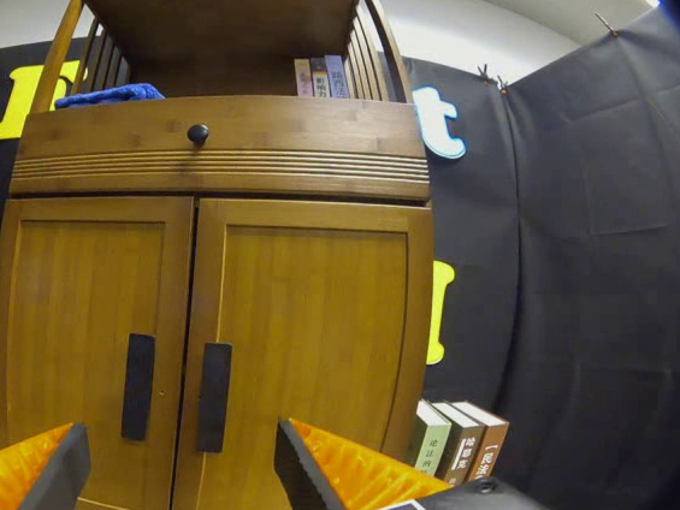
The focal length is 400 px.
Q1. Is the brown wooden two-door shoe cabinet located at (212, 295) out past 200 mm from the camera?
A1. Yes.

